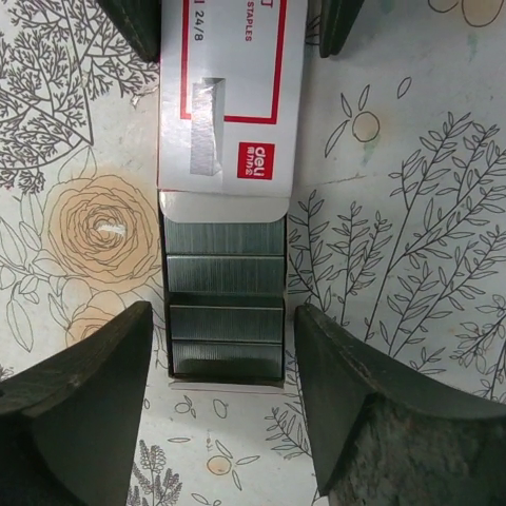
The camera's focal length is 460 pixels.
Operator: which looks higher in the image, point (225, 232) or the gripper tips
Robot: point (225, 232)
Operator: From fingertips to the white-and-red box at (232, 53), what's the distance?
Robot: 3.1in
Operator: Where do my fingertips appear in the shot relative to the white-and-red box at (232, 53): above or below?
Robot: below
